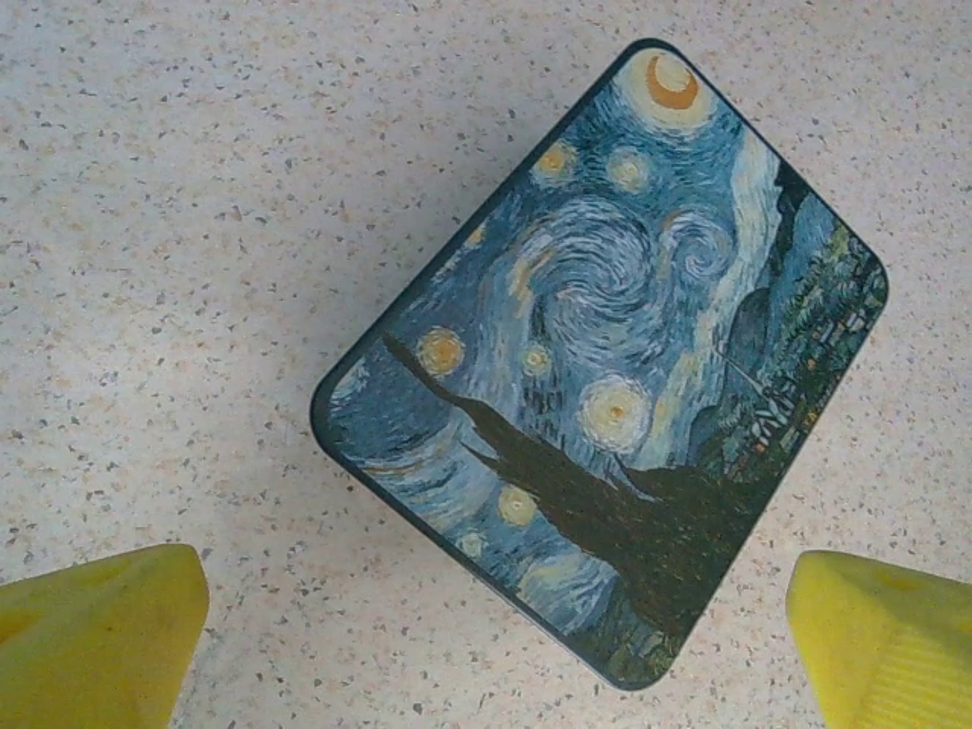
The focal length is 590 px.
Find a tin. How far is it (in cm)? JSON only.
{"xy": [608, 366], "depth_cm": 17.5}
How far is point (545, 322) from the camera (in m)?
0.172
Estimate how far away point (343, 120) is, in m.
0.240
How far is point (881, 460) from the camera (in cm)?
29.3
